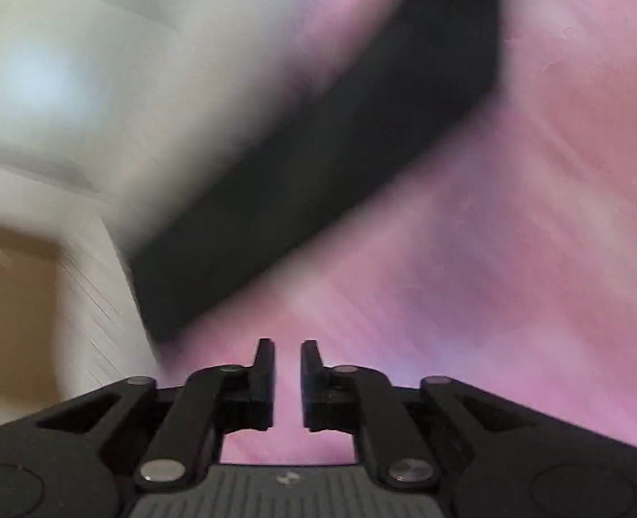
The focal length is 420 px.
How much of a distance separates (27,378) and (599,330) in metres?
1.837

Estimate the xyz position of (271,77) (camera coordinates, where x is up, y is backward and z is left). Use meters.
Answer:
(0.246, -0.539, 0.062)

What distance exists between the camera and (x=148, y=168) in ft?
1.831

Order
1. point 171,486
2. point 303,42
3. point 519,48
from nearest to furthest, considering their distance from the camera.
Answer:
1. point 171,486
2. point 519,48
3. point 303,42

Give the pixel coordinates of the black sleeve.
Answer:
(352,139)

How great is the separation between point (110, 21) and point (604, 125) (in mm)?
1968

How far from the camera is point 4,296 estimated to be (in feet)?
4.263

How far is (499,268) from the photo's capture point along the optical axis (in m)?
0.257

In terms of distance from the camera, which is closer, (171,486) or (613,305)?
(171,486)

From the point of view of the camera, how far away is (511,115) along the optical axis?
271mm

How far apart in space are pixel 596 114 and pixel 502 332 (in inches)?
6.04

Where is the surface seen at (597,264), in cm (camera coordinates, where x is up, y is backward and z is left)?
(-0.3, -20.4, -15.9)

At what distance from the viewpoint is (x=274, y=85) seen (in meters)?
0.543

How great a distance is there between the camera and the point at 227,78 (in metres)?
0.524

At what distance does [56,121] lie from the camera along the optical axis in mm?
1483

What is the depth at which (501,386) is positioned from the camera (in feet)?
0.768

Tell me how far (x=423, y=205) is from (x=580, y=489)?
0.285 m

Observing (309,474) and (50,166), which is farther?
(50,166)
